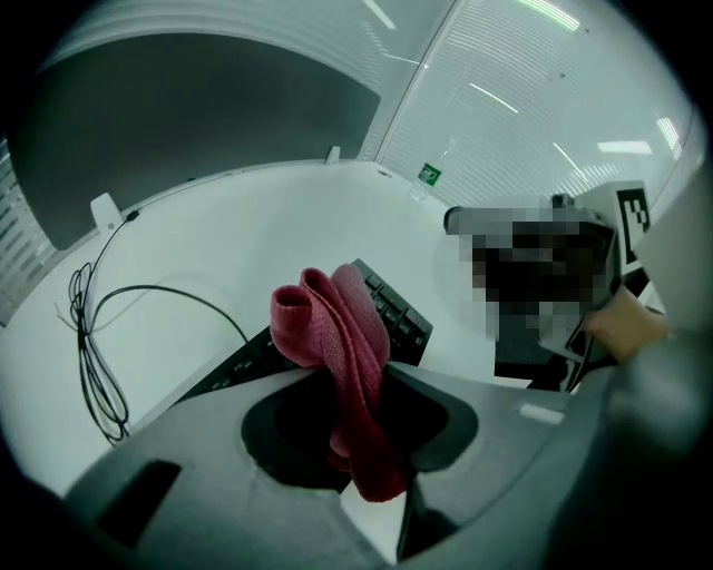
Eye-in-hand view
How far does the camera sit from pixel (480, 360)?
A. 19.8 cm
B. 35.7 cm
A.
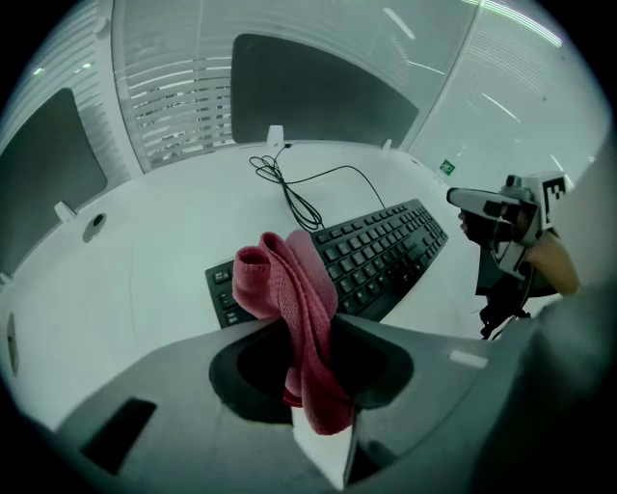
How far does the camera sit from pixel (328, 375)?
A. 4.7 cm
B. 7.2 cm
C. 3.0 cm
B.
